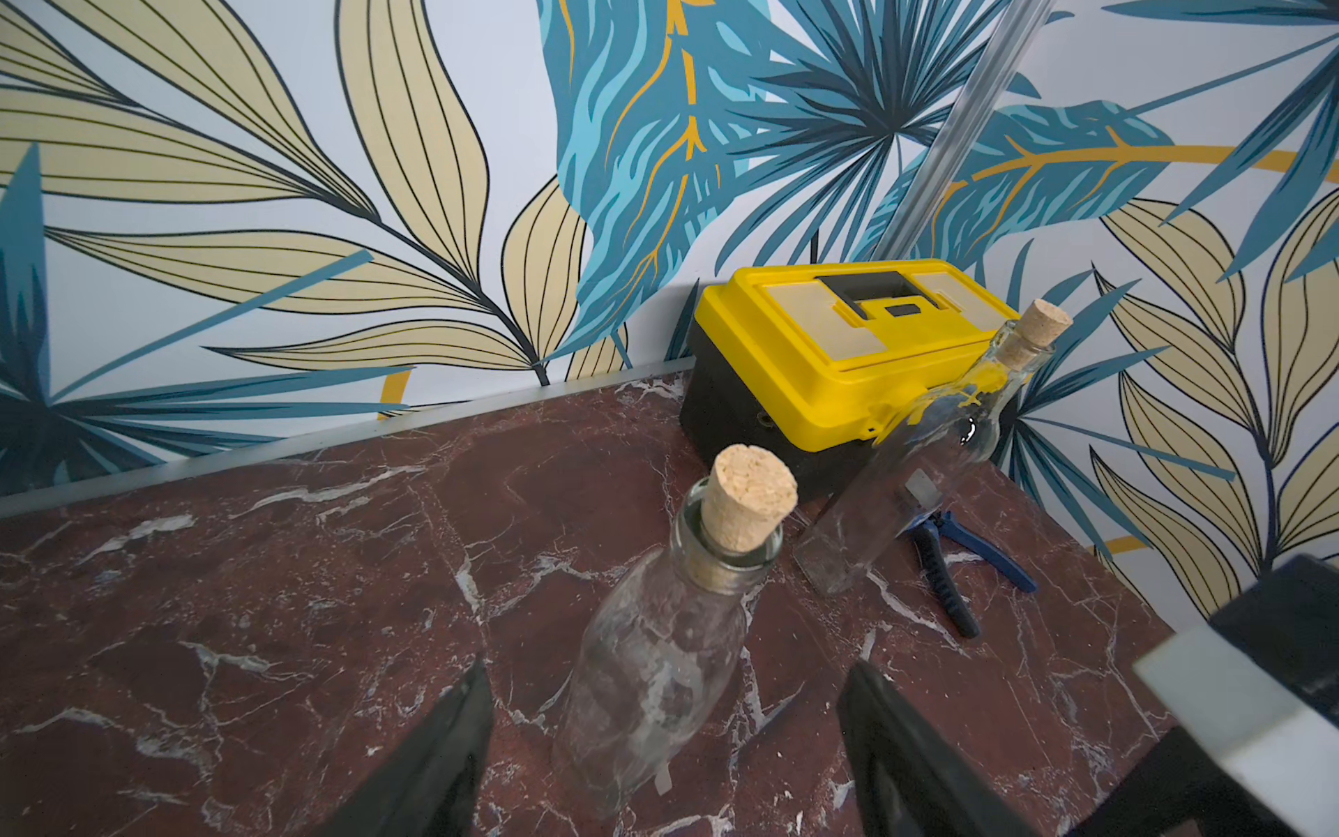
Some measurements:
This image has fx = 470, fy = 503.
I need the width of the cork stopper. Report lengths in mm. 21mm
The yellow toolbox at (848, 354) is how far from the bottle at (653, 653)? Report lengths in mm. 282mm
distance from the cork stopper at (750, 492) to the marble table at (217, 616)? Report lengths in mm. 382mm
camera to the bottle distance pls
Report lengths in mm. 161mm
Estimate how far from the lens the cork stopper is. Report lengths in mm. 118mm
